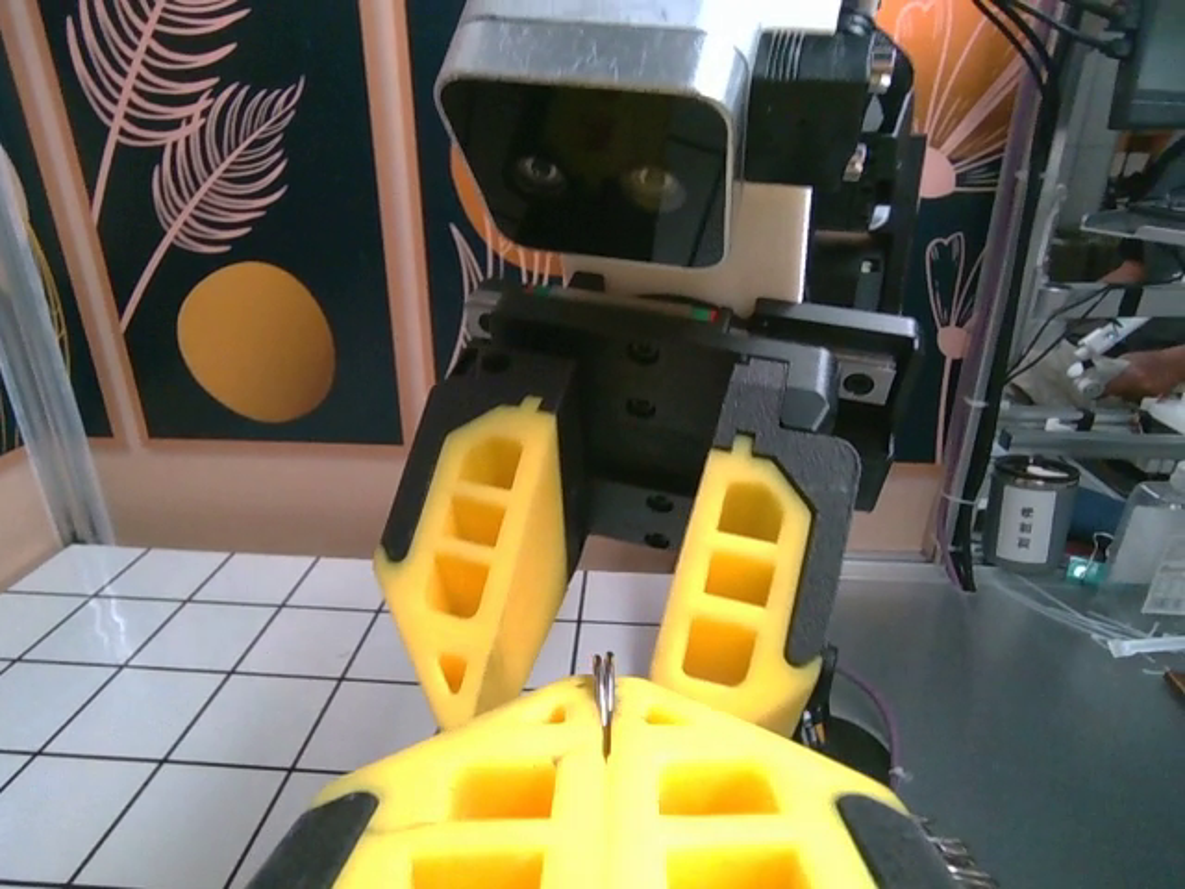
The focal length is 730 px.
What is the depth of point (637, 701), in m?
0.083
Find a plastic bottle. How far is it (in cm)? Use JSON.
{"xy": [1154, 513], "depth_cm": 68.9}
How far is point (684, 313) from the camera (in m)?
0.153
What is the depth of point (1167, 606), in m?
0.708
